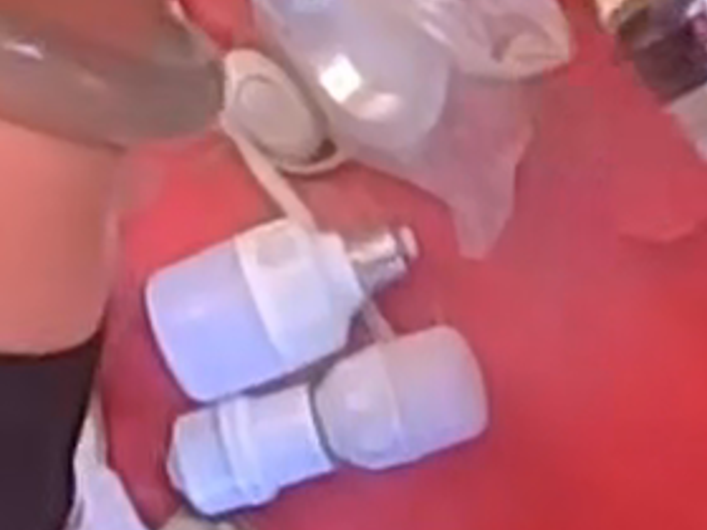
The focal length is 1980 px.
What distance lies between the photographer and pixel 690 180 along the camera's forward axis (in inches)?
31.69

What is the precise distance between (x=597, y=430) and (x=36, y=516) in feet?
1.68

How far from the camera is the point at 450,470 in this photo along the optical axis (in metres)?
0.82

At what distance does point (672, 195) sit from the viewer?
80.6 cm

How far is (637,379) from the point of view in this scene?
0.81 metres

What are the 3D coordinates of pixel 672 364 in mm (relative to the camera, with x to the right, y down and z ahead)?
(132, 41, 812)

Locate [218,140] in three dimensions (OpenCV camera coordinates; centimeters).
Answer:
(-5.6, -5.2, 82.4)

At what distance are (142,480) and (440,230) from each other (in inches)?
6.25

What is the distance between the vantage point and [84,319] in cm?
30.5

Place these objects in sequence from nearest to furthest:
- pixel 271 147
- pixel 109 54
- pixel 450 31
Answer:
pixel 109 54 < pixel 450 31 < pixel 271 147

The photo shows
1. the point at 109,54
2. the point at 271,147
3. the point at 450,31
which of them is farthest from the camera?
the point at 271,147

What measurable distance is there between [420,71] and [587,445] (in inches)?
6.90

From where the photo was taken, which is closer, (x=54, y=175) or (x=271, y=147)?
(x=54, y=175)

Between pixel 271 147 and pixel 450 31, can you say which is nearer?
pixel 450 31

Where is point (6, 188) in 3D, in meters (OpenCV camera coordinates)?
(-0.049, -0.011, 0.284)

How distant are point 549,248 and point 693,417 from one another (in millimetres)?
93

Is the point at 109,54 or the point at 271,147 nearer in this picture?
the point at 109,54

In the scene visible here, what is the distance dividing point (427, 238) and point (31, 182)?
53.3 cm

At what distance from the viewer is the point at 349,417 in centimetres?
78.8

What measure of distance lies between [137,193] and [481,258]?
0.476 feet

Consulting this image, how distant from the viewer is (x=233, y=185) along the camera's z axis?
828 mm

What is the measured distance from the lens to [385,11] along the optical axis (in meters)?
0.71

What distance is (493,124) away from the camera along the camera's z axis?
0.76 meters
